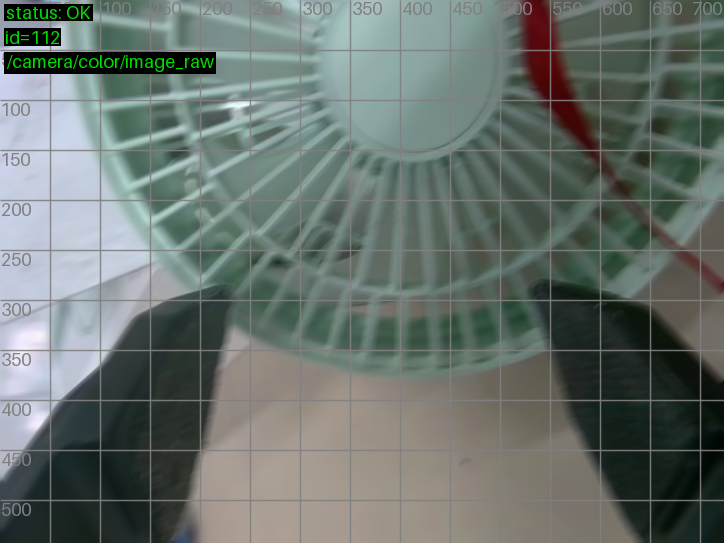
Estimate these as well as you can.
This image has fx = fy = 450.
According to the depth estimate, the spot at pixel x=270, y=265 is 0.120 m from the camera.
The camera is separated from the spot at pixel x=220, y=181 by 0.114 m.
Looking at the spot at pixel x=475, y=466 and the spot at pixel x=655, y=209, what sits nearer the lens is the spot at pixel x=655, y=209.
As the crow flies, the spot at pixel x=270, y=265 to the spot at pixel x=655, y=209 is 0.093 m.
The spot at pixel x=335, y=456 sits 0.204 m from the camera.
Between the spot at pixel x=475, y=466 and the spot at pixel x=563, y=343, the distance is 0.073 m.
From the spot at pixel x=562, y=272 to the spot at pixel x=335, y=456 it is 0.143 m.
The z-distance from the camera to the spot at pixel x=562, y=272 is 0.107 m.
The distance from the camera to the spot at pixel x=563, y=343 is 0.089 m.
